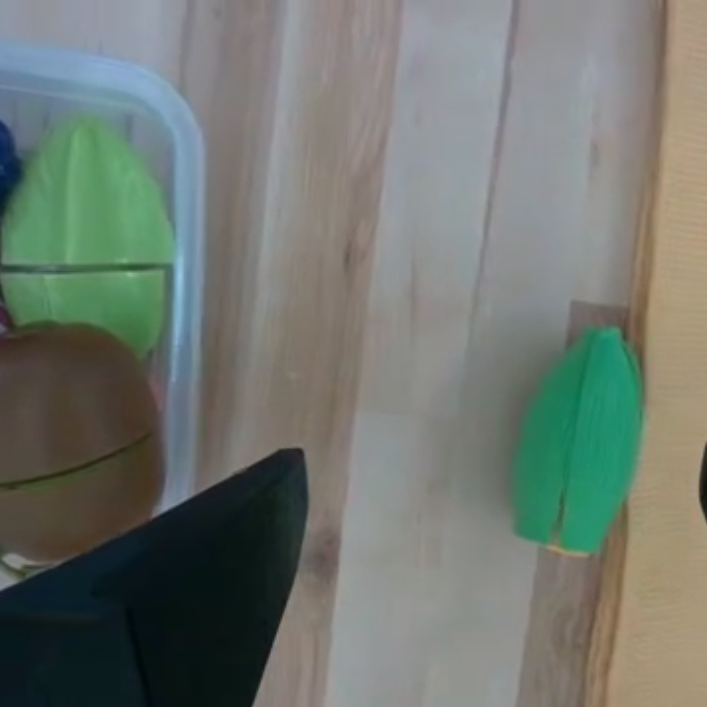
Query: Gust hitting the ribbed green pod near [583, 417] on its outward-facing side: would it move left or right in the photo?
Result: left
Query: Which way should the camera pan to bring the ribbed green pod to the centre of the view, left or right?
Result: right
